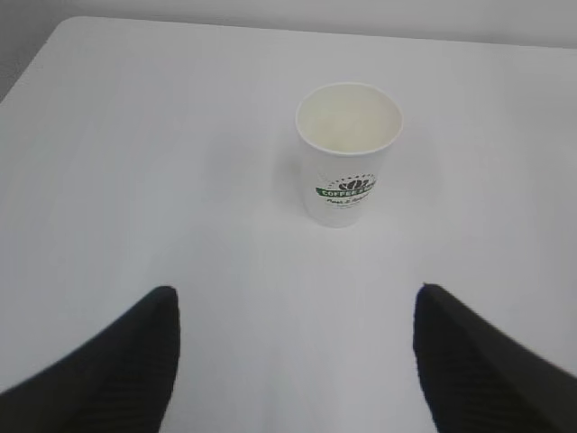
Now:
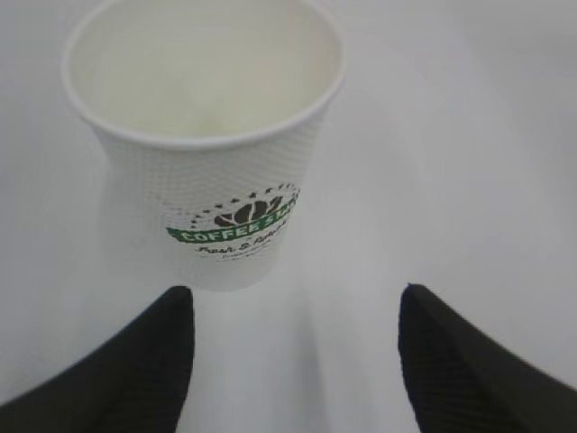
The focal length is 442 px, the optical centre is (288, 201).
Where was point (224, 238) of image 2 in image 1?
[340, 196]
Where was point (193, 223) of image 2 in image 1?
[329, 186]
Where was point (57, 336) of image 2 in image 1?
[254, 234]
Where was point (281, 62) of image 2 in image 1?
[375, 120]
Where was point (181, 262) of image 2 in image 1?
[315, 208]
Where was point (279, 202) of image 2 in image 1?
[367, 182]
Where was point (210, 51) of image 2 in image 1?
[342, 112]
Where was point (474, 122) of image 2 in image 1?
[491, 156]
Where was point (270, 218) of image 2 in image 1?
[361, 190]
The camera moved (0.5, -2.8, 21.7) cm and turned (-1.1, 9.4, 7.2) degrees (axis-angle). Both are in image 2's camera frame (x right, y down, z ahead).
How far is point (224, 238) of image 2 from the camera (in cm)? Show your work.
Match in image 1: (340, 196)
Lens distortion: small
Without the rotation = (340, 196) rotated by (1.1, -9.4, -7.2) degrees = (266, 186)
Disparity in y = 186 − 238 = -52 px
Pixels from centre = 186 − 201 = -15 px
Depth = (focal length × move down − pixels from centre × move ahead) / disparity = (442 × (-2.8) − (-15) × 21.7) / (-52) = (-1237.6 − (-325.5)) / (-52) = -912.1 / (-52) = 17.5 cm
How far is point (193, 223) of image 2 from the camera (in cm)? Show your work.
Match in image 1: (329, 186)
Lens distortion: small
Without the rotation = (329, 186) rotated by (1.1, -9.4, -7.2) degrees = (254, 177)
Disparity in x = 254 − 193 = 61 px
Pixels from centre = 254 − 288 = -34 px
Depth = (focal length × move right − pixels from centre × move ahead) / disparity = (442 × 0.5 − (-34) × 21.7) / 61 = (221 − (-737.8)) / 61 = 958.8 / 61 = 15.7 cm
